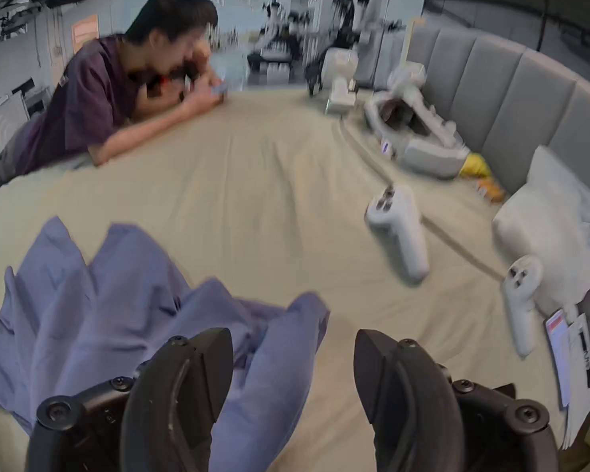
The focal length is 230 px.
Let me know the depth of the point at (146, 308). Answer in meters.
0.183 m.

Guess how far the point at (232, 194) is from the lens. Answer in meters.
0.302 m.

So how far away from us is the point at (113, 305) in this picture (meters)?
0.177 m.

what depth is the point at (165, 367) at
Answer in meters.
0.063 m.

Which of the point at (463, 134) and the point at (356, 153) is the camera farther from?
The point at (463, 134).

